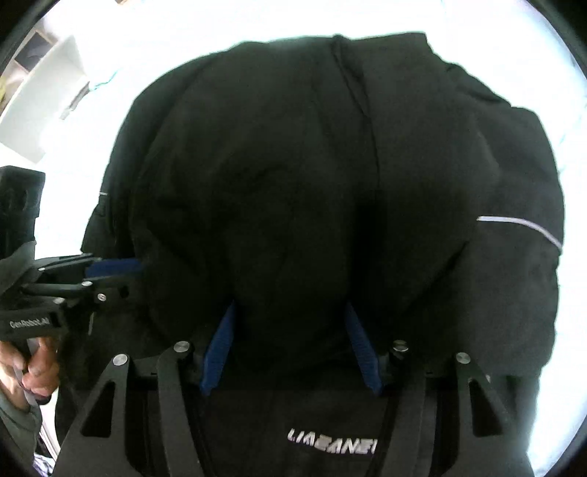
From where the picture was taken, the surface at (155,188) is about 13.3 cm away.
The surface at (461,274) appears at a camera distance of 10.2 cm.
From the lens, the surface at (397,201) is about 11.0 cm away.
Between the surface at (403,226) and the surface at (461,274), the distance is 4.7 cm.
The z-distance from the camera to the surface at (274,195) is 11.8 cm.
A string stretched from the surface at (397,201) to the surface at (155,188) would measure 15.3 cm.
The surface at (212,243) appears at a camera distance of 12.6 cm.
